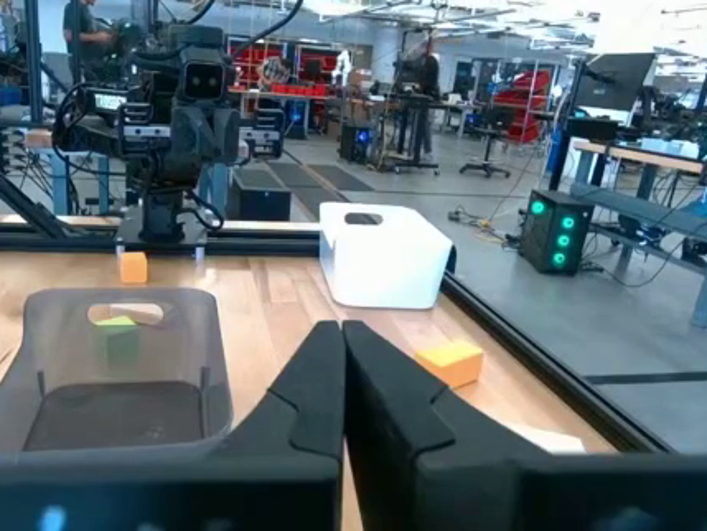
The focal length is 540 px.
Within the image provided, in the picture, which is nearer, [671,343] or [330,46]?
[671,343]

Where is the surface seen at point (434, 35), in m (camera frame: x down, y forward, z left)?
(-2.069, 4.869, -0.710)

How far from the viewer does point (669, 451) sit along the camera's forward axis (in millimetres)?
412

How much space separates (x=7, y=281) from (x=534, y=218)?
349.1cm

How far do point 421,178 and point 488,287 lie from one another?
1.928 m

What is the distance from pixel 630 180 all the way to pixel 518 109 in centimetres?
147.4

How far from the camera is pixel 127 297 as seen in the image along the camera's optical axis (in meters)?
0.410

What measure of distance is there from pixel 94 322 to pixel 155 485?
42.0 centimetres

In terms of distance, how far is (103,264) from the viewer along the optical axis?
26.42 inches

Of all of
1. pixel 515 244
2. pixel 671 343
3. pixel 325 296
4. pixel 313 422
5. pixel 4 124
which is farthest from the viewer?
pixel 515 244

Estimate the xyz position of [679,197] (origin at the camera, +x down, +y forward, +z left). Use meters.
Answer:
(-0.433, 3.585, -2.038)

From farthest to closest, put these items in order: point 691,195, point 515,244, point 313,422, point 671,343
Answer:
1. point 515,244
2. point 691,195
3. point 671,343
4. point 313,422

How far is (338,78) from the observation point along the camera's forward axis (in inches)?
192.90

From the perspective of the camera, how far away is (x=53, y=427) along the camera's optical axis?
35.8cm

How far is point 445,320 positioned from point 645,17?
4888 mm

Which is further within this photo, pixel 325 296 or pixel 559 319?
pixel 559 319

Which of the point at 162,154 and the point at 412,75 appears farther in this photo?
the point at 412,75

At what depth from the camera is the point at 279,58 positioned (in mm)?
4742

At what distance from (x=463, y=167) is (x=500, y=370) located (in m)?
4.705

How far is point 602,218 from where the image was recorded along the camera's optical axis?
389.6cm

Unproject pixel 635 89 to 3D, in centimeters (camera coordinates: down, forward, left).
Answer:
(-111.7, 357.6, -177.4)

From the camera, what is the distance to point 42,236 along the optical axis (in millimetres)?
698

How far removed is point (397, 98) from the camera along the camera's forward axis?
194.90 inches
